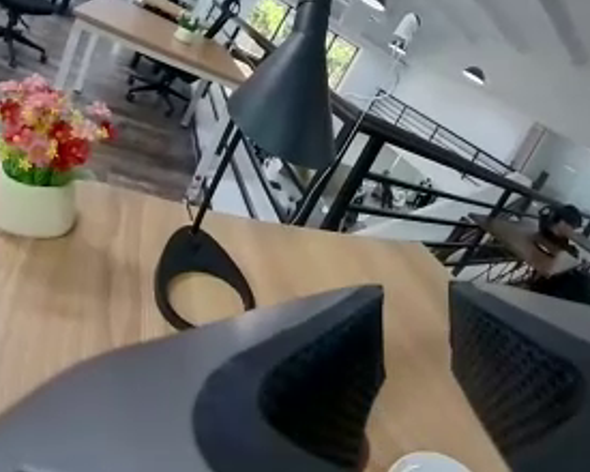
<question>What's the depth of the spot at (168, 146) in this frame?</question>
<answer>Approximately 2.39 m.</answer>
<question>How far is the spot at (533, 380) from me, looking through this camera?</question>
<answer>Approximately 0.07 m.</answer>
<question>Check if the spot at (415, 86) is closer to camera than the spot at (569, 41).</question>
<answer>No.</answer>
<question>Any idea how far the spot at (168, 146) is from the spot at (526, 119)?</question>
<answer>Approximately 5.83 m.</answer>
